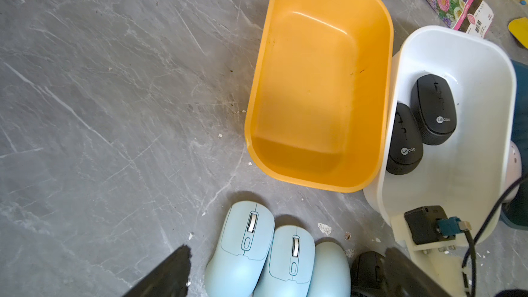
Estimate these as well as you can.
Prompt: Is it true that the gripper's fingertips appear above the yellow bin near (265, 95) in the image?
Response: No.

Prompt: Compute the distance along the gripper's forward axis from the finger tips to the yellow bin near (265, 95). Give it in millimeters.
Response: Measured along the approach axis, the fingertips are short of the yellow bin near (265, 95) by 208 mm.

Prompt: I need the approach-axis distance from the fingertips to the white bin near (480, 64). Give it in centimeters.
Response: Looking down the gripper's axis, the fingertips are behind the white bin near (480, 64) by 25.4 cm.

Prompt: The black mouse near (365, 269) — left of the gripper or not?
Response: No.

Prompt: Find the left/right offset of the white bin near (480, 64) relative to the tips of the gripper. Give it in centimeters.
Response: The side-to-side move that centers the gripper on the white bin near (480, 64) is 29.2 cm right.

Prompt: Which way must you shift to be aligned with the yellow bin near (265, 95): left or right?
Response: To center on the yellow bin near (265, 95), the arm must translate left.

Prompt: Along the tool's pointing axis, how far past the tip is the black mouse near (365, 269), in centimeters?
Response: The forward offset of the black mouse near (365, 269) from the gripper's fingertips along the tool axis is 10.1 cm.

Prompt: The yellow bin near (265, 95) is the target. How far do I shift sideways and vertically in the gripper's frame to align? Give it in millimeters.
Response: The alignment correction needed for the yellow bin near (265, 95) in the end effector's frame is 25 mm left and 21 mm up.

